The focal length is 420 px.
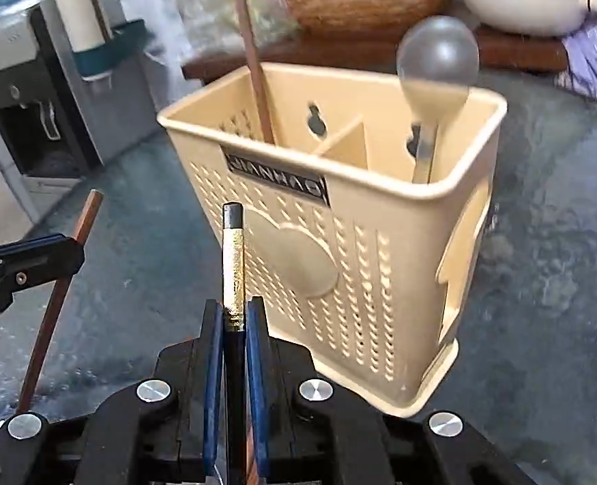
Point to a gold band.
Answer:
(232,275)

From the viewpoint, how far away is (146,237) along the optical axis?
382 mm

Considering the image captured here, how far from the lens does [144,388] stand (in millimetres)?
80

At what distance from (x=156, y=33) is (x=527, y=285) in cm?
91.3

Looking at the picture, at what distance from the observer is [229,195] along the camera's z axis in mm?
181

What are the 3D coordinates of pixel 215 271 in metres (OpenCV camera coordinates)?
(-0.065, 0.024, 0.330)

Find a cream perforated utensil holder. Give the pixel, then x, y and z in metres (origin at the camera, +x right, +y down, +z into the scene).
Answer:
(346,221), at (0.016, -0.007, 0.137)

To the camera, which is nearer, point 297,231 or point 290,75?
point 297,231

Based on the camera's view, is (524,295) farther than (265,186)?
Yes

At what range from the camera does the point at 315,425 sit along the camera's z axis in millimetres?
77

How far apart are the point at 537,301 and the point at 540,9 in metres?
0.58

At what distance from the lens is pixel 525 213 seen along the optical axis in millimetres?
316

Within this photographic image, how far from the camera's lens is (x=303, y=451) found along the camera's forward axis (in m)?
0.07

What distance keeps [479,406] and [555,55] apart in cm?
65.5

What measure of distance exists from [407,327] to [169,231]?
0.921 ft

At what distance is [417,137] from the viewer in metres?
0.18

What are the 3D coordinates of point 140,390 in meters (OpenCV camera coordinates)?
(-0.032, 0.031, 0.079)

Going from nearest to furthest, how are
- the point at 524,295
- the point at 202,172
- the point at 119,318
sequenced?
the point at 202,172, the point at 524,295, the point at 119,318

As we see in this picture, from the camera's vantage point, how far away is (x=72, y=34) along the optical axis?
0.67 m
